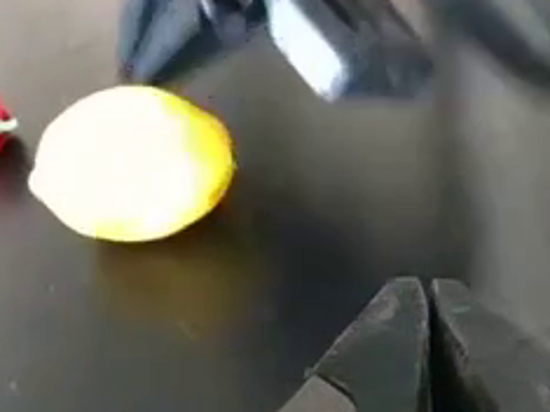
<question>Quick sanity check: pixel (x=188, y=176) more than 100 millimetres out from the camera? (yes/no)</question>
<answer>Yes.</answer>
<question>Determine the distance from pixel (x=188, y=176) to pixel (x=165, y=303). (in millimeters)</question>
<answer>44 millimetres.</answer>
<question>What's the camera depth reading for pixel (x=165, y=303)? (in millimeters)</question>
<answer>266 millimetres.</answer>
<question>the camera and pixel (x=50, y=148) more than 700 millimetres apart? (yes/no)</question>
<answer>No.</answer>
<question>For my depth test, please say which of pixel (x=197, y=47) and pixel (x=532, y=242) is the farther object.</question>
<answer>Pixel (x=197, y=47).</answer>
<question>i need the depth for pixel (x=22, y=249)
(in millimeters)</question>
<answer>298 millimetres.</answer>
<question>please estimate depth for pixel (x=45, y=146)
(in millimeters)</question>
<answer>272 millimetres.</answer>
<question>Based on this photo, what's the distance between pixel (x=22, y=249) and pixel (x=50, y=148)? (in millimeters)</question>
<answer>49 millimetres.</answer>
